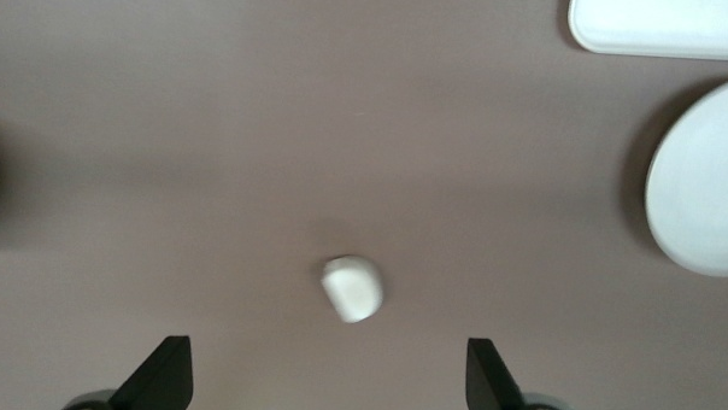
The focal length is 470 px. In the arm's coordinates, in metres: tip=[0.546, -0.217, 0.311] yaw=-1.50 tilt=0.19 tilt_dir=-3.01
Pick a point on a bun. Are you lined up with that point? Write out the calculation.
Bun: pixel (352, 288)
Where the gripper would land: (343, 165)
Gap right in the image: about 0.006 m
Gap up in the image: about -0.122 m
Image right, in the arm's axes = (cos(yaw), sin(yaw)) = (cos(-1.50), sin(-1.50)) = (0.071, -0.997)
Image up, in the arm's axes = (-sin(yaw), cos(yaw)) = (0.997, 0.071)
Move = gap right * image right + gap up * image up = 0.006 * (0.071, -0.997) + (-0.122) * (0.997, 0.071) = (-0.121, -0.015) m
New position = tip + move = (0.546, -0.217) + (-0.121, -0.015) = (0.425, -0.232) m
Distance to move = sqrt((-0.121)^2 + (-0.015)^2) = 0.122 m
Lined up (within 0.02 m)? 0.122 >= 0.02, so no
